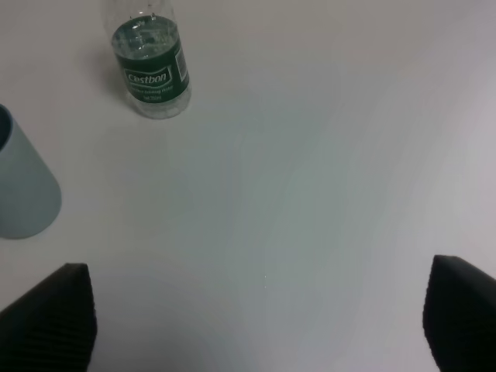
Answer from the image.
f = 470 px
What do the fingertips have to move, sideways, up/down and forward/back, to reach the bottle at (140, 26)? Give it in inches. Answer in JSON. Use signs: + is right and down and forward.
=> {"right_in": -3.4, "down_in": -2.0, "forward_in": 11.2}
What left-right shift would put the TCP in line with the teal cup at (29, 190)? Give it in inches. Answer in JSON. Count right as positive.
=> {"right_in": -6.3}
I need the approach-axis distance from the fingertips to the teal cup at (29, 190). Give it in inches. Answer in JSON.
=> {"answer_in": 8.4}
